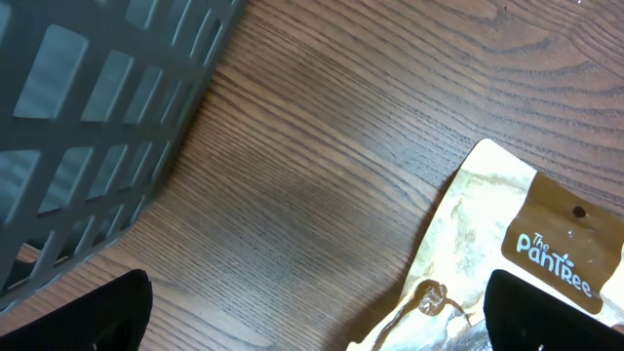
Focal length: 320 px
the packet from gripper fingertips - 17 cm.
